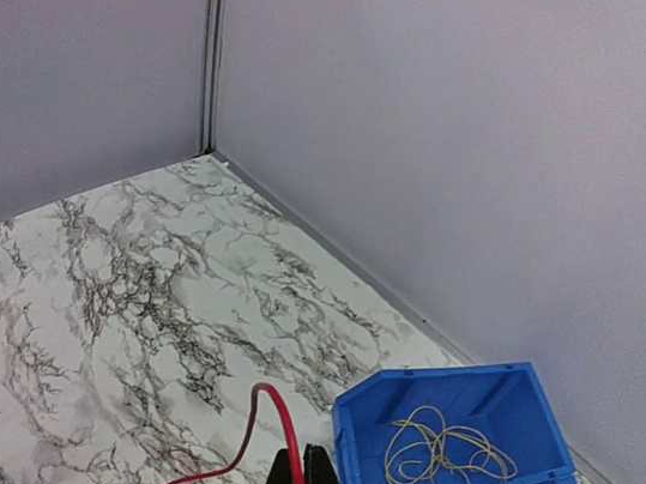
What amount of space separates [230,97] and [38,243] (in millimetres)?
492

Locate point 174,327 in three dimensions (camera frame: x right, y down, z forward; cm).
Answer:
(-20.4, 11.7, 53.5)

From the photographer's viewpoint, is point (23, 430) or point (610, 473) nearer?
point (23, 430)

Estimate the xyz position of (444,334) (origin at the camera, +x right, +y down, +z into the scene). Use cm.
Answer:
(19.1, 14.4, 62.0)

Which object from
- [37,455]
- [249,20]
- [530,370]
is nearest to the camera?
[37,455]

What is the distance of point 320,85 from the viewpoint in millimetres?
647

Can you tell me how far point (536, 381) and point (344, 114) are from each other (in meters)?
0.471

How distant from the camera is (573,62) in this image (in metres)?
0.364

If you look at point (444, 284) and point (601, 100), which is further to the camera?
point (444, 284)

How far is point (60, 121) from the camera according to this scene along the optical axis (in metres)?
0.675

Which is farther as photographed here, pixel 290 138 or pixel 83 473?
pixel 290 138

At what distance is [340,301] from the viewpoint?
63.8 cm

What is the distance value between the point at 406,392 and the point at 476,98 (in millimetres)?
356

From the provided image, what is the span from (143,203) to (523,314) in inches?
26.57

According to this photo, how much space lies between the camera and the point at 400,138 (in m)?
0.572

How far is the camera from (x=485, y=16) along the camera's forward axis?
416 millimetres

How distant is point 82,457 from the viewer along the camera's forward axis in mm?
365

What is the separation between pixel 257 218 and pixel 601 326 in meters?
0.593

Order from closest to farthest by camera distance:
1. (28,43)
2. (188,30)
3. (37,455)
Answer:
1. (37,455)
2. (28,43)
3. (188,30)

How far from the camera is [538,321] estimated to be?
49.6 cm

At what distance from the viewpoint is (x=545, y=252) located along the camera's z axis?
1.521ft

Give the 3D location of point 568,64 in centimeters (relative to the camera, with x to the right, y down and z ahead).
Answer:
(26.9, -19.4, 36.9)

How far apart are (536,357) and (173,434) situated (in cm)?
48.3
